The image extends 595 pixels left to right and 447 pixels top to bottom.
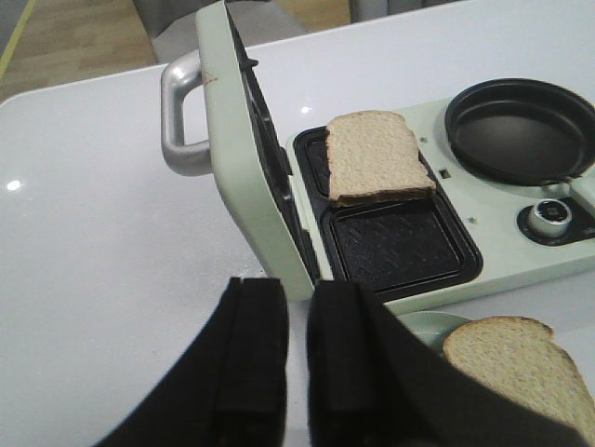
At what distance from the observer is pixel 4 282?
0.53 metres

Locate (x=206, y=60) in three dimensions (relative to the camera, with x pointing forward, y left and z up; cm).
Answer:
(34.9, 7.0, 10.8)

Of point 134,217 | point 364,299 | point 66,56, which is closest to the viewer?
point 364,299

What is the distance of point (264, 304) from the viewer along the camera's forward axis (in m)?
0.10

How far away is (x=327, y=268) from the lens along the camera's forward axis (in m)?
0.43

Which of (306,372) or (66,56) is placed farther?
(66,56)

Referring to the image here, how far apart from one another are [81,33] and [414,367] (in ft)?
9.92

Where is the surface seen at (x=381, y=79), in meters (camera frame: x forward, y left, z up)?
(0.718, -0.131, 0.193)

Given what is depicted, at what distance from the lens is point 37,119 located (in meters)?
0.74

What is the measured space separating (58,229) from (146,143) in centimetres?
17.2

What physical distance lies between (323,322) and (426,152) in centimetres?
44.8

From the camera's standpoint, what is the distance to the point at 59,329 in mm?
481

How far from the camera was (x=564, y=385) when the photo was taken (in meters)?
0.36

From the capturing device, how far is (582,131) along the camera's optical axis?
0.51m

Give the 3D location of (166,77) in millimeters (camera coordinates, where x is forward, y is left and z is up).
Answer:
(372, 107, 101)

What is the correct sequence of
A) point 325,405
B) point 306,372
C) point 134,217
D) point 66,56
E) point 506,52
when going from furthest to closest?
point 66,56, point 506,52, point 134,217, point 306,372, point 325,405

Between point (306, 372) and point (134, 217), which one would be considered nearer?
point (306, 372)

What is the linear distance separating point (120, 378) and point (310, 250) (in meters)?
0.22

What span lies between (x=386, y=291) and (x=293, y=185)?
16.0cm

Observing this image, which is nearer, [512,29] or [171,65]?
[171,65]

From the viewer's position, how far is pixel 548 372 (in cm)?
37.1

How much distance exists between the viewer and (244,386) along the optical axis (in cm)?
7.6

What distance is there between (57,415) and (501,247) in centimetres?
43.7
